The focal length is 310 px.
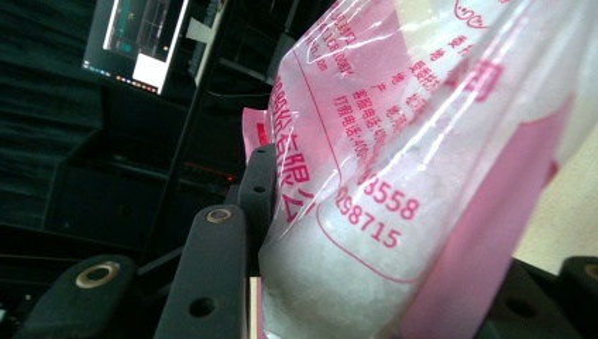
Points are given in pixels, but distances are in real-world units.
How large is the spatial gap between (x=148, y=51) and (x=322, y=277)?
71.82 inches

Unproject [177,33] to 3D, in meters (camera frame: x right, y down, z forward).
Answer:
(-0.632, -0.707, 1.578)

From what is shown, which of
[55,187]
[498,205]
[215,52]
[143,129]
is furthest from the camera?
[143,129]

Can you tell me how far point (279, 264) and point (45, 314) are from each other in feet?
0.14

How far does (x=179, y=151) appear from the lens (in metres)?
1.21

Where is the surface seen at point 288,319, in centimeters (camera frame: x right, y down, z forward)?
(-0.3, 3.6, 7.3)

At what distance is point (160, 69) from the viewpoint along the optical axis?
5.323 feet

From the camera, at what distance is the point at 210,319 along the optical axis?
0.160 feet

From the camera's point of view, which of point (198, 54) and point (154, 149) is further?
point (154, 149)

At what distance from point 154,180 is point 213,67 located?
819 millimetres

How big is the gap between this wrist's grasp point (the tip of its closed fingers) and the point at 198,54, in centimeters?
157.6

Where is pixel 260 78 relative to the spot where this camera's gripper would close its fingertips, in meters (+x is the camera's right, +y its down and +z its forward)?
(-0.217, -0.488, 1.521)

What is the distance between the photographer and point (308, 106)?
0.348ft

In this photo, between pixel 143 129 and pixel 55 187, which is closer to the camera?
pixel 55 187

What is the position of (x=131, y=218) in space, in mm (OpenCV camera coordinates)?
(-871, 253, 1588)

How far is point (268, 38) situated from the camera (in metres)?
1.61

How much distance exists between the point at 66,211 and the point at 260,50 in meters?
1.25

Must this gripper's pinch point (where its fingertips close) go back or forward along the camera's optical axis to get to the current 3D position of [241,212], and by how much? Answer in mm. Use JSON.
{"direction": "back", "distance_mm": 32}

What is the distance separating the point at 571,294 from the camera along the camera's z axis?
5.7 cm

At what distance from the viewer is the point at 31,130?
1.88m

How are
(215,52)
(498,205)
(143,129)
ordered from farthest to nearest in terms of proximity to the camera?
1. (143,129)
2. (215,52)
3. (498,205)

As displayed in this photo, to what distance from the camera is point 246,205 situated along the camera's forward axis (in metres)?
0.09

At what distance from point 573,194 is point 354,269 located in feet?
0.54

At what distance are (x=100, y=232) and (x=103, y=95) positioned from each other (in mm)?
777

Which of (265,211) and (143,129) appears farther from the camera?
(143,129)

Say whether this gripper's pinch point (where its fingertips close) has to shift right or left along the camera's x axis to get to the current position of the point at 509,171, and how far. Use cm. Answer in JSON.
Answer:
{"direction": "right", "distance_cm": 3.0}

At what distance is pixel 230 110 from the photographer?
1.86m
